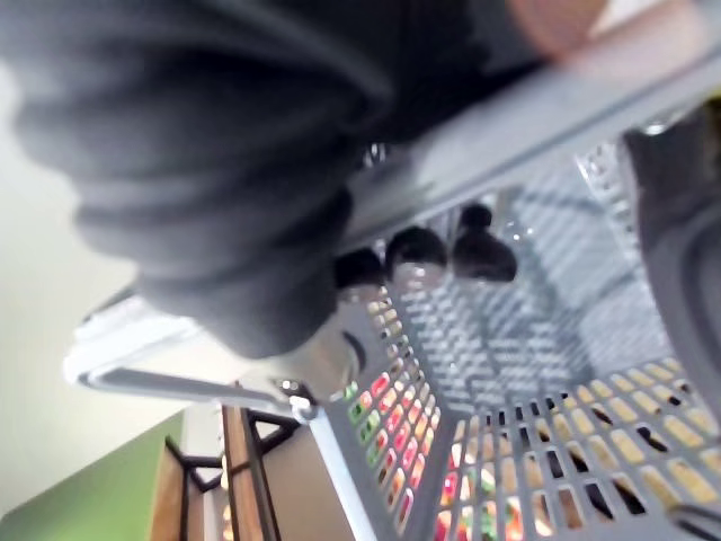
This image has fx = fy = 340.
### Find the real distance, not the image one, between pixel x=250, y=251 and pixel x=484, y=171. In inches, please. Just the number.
1.9

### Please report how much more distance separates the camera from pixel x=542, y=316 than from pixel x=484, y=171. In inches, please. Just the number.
9.3

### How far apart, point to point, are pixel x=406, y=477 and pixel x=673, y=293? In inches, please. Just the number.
8.6

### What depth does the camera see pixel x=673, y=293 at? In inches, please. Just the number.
4.2

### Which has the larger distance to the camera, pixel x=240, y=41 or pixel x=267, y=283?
pixel x=267, y=283

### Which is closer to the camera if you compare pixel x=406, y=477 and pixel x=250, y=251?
pixel x=250, y=251

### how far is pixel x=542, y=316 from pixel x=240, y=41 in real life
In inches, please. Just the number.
12.7

